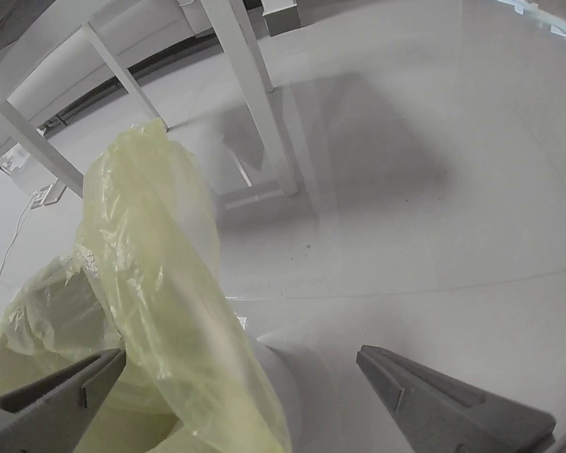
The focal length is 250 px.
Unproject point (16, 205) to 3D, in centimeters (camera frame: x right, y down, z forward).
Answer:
(-133.5, -11.1, 83.6)

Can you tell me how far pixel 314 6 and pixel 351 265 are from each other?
1328mm

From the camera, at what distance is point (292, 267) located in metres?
0.354

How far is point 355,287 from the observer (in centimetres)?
31.9

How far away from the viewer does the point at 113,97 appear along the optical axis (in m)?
1.138

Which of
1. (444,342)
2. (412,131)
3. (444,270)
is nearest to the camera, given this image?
(444,342)

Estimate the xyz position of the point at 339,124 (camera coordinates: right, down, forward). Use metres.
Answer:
(0.117, -0.202, 0.490)

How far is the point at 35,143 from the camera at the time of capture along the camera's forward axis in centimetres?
25.4

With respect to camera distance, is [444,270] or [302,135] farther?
[302,135]

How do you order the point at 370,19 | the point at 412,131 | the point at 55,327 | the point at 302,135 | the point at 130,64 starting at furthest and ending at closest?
the point at 130,64 → the point at 370,19 → the point at 302,135 → the point at 412,131 → the point at 55,327

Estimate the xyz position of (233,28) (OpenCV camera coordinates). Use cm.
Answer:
(-4.2, -19.7, 20.8)

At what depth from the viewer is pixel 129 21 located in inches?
28.09

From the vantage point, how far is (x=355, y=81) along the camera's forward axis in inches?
22.15

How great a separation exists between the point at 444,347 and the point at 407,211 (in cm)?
18.7

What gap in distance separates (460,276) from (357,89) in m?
0.456

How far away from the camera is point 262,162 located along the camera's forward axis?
1.593ft

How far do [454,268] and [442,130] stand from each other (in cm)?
26.9

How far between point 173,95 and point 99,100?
865mm

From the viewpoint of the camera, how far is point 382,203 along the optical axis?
37.4 centimetres

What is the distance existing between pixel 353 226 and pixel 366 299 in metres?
0.109

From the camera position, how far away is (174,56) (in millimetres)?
1080

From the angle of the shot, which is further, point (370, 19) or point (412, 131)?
point (370, 19)
